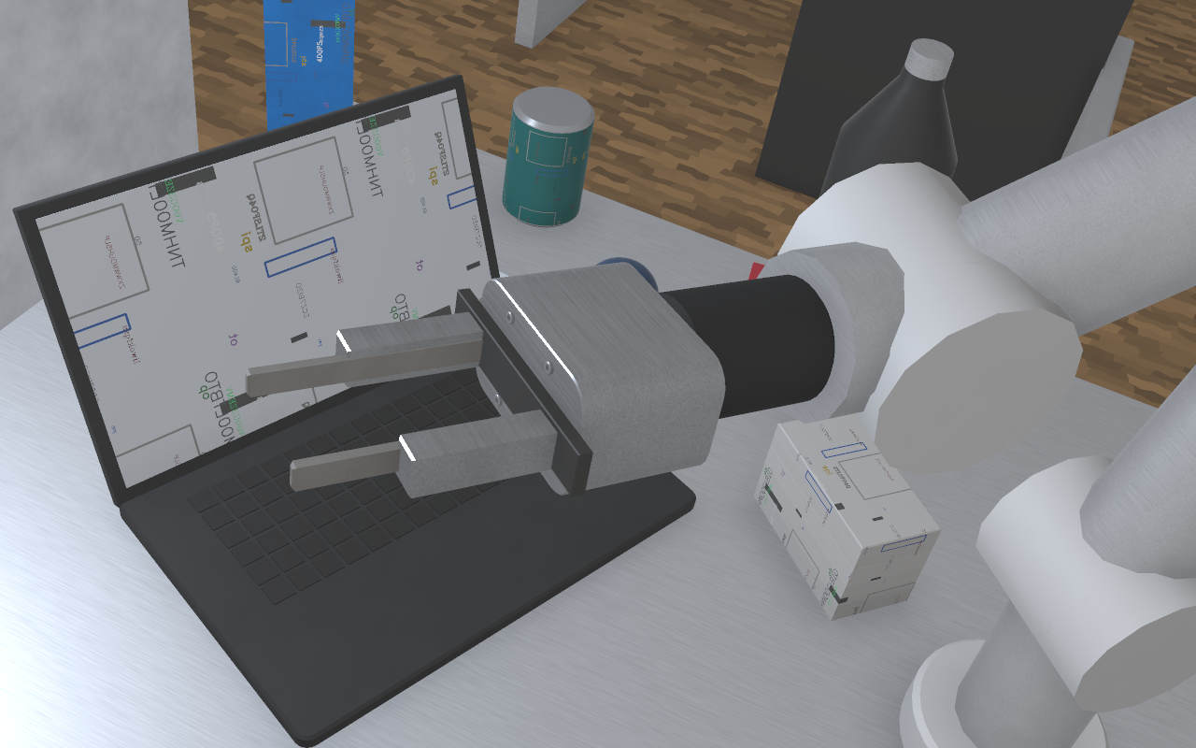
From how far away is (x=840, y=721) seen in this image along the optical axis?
2.765 ft

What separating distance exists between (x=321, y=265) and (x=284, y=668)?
295mm

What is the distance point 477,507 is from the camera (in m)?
0.92

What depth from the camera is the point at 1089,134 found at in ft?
6.66

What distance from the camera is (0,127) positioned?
1157 millimetres

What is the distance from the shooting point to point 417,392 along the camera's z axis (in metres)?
0.99

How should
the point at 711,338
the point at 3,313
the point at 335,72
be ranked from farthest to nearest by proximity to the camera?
the point at 3,313 > the point at 335,72 > the point at 711,338

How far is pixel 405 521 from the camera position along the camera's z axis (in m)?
0.89

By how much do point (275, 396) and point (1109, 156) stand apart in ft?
1.98

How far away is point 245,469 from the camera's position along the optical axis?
2.981 feet

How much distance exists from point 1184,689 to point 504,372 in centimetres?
64.8

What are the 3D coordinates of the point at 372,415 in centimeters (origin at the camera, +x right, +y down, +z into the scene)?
(-17.0, 3.1, 96.6)

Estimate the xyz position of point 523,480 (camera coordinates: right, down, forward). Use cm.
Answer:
(-5.4, 7.8, 94.0)

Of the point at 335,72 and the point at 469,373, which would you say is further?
the point at 335,72

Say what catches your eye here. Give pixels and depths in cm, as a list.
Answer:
- laptop (219, 457): 91.2 cm

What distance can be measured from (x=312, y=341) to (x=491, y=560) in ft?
0.70

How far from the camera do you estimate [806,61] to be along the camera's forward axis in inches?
95.78

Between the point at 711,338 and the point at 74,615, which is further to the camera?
the point at 74,615
